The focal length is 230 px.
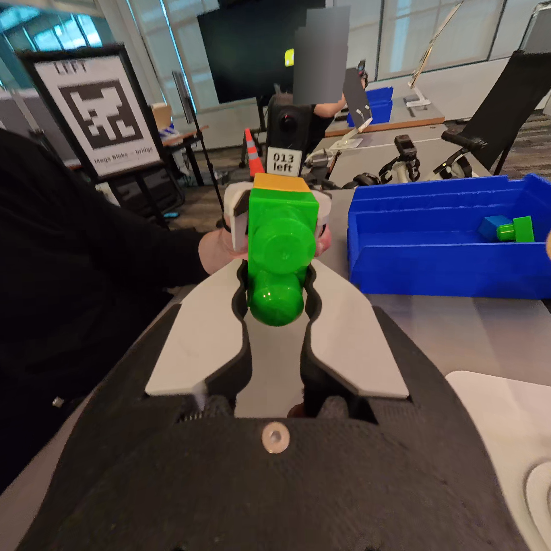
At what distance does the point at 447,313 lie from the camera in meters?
0.33

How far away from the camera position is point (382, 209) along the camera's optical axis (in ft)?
1.55

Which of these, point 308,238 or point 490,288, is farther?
point 490,288

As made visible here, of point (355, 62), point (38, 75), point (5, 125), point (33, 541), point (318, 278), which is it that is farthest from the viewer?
point (355, 62)

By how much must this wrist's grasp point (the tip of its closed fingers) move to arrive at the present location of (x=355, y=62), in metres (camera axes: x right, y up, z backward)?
(1.339, 3.534, -3.702)

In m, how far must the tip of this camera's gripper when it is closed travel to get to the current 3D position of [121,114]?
0.87

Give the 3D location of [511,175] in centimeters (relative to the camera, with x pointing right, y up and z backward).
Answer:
(227.3, 96.2, -222.4)

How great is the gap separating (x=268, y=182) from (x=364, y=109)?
5.368 feet

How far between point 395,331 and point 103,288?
396mm

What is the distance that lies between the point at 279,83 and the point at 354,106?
272.7cm

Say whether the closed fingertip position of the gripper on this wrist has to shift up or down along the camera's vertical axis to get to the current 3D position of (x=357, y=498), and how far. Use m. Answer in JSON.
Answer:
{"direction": "down", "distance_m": 0.048}

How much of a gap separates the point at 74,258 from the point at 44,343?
0.361 ft

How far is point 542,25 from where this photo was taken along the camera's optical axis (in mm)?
1080

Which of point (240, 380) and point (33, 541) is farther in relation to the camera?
point (240, 380)

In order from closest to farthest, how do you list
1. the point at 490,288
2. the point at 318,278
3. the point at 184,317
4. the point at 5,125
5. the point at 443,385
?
the point at 443,385, the point at 184,317, the point at 318,278, the point at 490,288, the point at 5,125

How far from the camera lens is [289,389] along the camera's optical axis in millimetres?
281

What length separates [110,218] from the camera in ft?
1.18

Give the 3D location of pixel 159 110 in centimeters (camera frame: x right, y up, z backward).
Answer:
(-122.1, 173.6, -242.5)

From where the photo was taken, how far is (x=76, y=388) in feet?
0.99

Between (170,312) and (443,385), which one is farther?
(170,312)

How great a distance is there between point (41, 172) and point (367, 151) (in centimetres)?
140.1

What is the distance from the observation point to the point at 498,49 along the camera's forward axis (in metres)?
3.36

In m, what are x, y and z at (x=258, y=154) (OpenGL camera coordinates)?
(-0.303, 2.228, -4.247)

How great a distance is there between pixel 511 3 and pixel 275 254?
5647 mm

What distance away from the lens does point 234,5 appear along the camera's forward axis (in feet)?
9.38

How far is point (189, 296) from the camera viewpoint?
0.10m

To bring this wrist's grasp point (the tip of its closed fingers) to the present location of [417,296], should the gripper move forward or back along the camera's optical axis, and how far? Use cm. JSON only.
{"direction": "forward", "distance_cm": 21.2}
